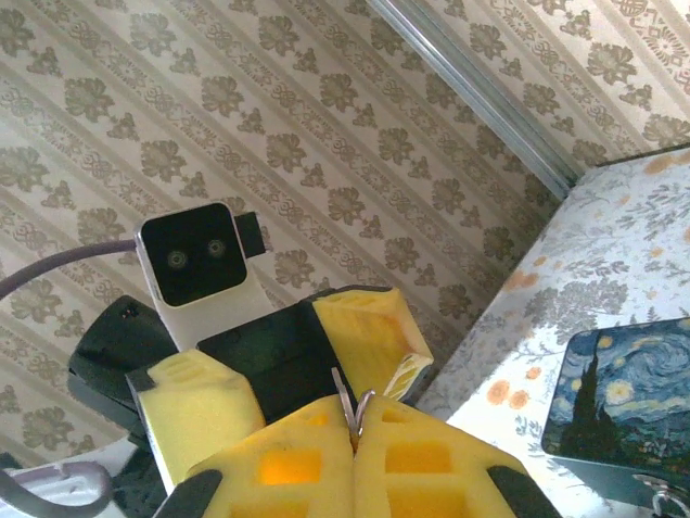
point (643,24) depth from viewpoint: 20.1 inches
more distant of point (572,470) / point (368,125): point (368,125)
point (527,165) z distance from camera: 32.3 inches
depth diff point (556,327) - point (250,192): -5.9 inches
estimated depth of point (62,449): 25.1 inches
